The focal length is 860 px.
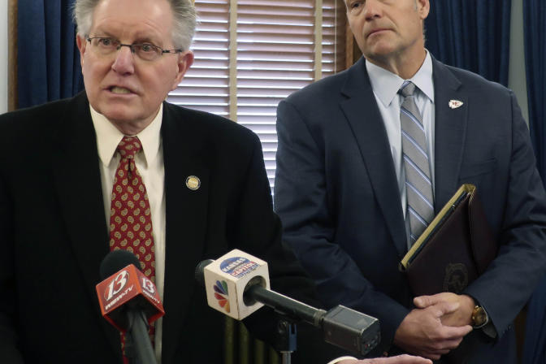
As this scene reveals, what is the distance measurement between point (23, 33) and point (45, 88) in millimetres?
236

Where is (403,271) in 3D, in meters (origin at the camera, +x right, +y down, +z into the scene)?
(0.31, 0.21, 2.02)

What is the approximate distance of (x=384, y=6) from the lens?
87.7 inches

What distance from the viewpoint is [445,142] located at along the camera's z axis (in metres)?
2.18

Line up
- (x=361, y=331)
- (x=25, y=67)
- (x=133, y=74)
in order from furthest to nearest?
1. (x=25, y=67)
2. (x=133, y=74)
3. (x=361, y=331)

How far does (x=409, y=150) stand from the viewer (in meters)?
2.19

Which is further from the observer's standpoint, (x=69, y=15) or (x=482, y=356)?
(x=69, y=15)

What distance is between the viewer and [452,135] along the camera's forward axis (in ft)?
7.19

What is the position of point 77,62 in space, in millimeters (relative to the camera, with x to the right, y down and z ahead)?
(-794, -483, 3488)

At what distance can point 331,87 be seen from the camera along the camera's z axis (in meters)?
2.29

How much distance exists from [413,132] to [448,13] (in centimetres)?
199

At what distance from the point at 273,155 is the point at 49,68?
111cm

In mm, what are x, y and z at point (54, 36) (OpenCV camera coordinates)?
(-882, -589, 3472)

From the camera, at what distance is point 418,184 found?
2.16m

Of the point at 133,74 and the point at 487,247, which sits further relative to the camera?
the point at 487,247

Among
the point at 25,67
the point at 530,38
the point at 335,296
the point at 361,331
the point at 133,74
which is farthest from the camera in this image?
the point at 530,38

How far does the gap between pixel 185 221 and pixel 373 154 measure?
2.32 ft

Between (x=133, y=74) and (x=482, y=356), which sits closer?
(x=133, y=74)

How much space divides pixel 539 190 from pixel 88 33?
1.27 m

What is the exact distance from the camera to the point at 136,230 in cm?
160

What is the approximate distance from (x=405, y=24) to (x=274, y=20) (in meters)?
1.87

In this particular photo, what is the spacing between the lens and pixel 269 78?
4031 millimetres

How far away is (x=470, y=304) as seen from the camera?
80.7 inches
